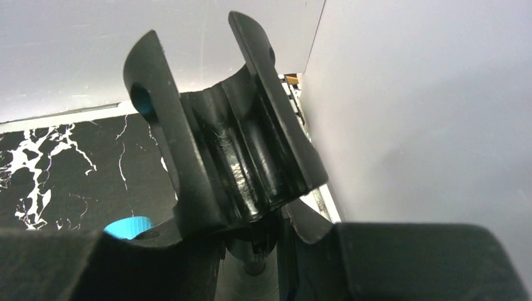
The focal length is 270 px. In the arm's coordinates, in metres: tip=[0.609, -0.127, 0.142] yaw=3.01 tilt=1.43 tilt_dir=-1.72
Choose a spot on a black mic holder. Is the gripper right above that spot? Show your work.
Black mic holder: at (244, 157)
Going straight down, the gripper lands at: (252, 185)
Gap right in the picture ≈ -0.005 m
Gap up in the picture ≈ -0.026 m (measured in the arm's xy plane; from this camera angle, the point appears above the landing spot)
Picture right, in the arm's axes = (cos(yaw), sin(yaw)) = (cos(3.01), sin(3.01)) = (-0.991, 0.131)
Picture up, in the arm's axes = (-sin(yaw), cos(yaw)) = (-0.131, -0.991)
Move = gap right * picture right + gap up * picture up = -0.005 * (-0.991, 0.131) + (-0.026) * (-0.131, -0.991) = (0.008, 0.025) m
New position = tip + move = (0.609, -0.127) + (0.008, 0.025) = (0.617, -0.102) m
Distance to move = sqrt(0.008^2 + 0.025^2) = 0.026 m
Lined up (within 0.02 m)? 0.026 >= 0.02, so no
